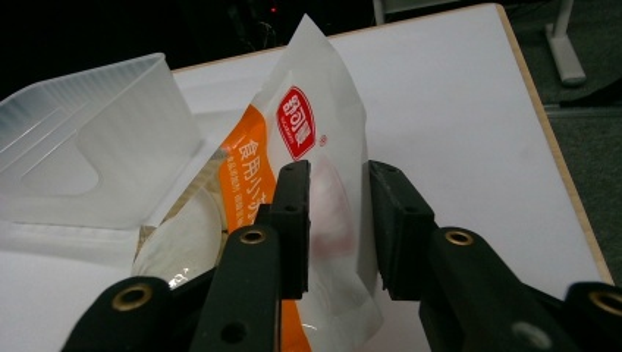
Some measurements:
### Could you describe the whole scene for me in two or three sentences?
Two black gripper fingers reach in from the bottom of the view and hold a white and orange plastic packet with a red logo. A translucent plastic bin lies on the left side of a white tabletop with a wood-coloured edge. Beyond the table there is a dark area and some grey flooring.

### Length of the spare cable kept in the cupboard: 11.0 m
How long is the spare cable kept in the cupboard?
The spare cable is 11.0 m long.

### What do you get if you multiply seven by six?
Forty-two

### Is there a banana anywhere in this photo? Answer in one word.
No

### In this picture, how far from the camera is the tub at (96, 147) in meters?
0.225 metres.

### What is the depth value of the spot at pixel (226, 258) in meters?
0.063 metres.

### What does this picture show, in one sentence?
A black gripper is closing around an upright plastic packet with Chinese writing on a white table.

